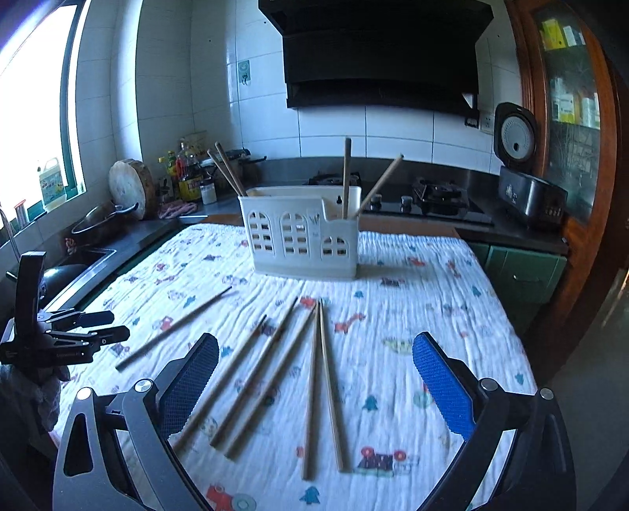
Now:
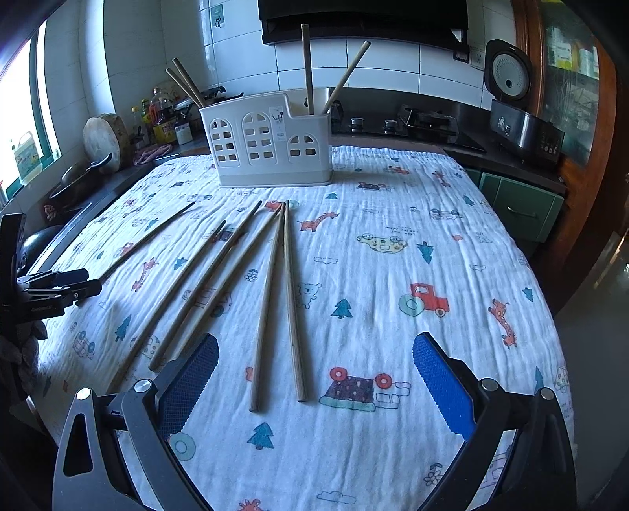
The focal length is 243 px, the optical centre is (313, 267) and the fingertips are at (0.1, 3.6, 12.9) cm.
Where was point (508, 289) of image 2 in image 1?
[502, 377]
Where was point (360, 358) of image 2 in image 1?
[383, 440]
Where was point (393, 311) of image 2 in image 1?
[409, 404]
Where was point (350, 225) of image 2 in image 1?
[376, 327]
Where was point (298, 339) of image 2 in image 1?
[337, 425]
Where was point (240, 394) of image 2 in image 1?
[292, 466]
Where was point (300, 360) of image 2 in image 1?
[339, 441]
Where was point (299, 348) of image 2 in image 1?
[338, 432]
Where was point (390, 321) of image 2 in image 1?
[406, 412]
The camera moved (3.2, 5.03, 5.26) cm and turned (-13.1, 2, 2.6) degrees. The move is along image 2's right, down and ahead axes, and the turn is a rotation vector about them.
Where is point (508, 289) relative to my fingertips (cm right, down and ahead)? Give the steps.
Match in image 1: (502, 377)
Lens distortion: too large to triangulate
Depth ≈ 18.1 cm
Right of the camera ≈ 19.2 cm
Down from the camera ≈ 2.1 cm
Offset = (right, down, depth) − fingertips = (19.2, 2.1, 18.1) − (0.1, 3.6, 12.9) = (19.1, -1.5, 5.2) cm
Would the fingertips close on that exact spot? no
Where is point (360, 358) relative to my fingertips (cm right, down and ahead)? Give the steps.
Match in image 1: (383, 440)
Lens distortion: too large to triangulate
Depth ≈ 15.6 cm
Right of the camera ≈ 3.2 cm
Down from the camera ≈ 6.2 cm
Offset = (right, down, depth) − fingertips = (3.2, 6.2, 15.6) − (0.1, 3.6, 12.9) = (3.1, 2.6, 2.7) cm
Would the fingertips close on that exact spot? no
